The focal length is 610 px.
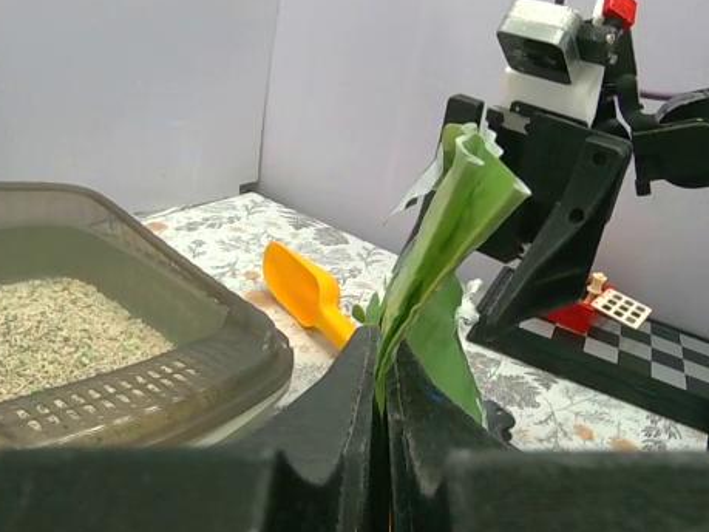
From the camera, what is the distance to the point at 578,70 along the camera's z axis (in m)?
0.330

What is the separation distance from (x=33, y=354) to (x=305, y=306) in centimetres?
25.5

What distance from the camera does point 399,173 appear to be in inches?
34.73

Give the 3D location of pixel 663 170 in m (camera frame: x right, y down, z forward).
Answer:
(0.196, -0.060, 0.372)

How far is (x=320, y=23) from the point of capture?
2.912ft

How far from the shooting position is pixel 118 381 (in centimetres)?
39.5

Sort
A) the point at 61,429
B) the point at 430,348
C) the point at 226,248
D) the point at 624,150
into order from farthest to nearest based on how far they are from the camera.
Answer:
the point at 226,248
the point at 61,429
the point at 624,150
the point at 430,348

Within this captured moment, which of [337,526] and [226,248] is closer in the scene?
[337,526]

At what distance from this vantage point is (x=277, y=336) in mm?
477

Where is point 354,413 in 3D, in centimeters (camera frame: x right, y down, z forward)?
(0.0, 2.2, 9.0)

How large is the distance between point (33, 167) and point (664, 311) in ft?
2.536

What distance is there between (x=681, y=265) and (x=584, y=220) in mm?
476

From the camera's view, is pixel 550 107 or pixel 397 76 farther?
pixel 397 76

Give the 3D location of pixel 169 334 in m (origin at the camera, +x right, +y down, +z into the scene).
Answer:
(-0.168, 0.063, 0.562)

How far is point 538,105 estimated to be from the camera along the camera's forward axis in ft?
1.157

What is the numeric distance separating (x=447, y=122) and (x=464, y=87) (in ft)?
1.505

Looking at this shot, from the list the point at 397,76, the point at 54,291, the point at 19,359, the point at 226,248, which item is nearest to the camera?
the point at 19,359

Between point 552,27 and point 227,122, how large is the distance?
0.691 meters

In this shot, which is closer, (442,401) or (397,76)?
(442,401)

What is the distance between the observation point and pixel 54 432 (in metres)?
0.342

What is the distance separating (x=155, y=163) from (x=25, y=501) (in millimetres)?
865

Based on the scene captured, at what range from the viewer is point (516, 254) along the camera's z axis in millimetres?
388

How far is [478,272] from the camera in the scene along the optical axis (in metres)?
0.840
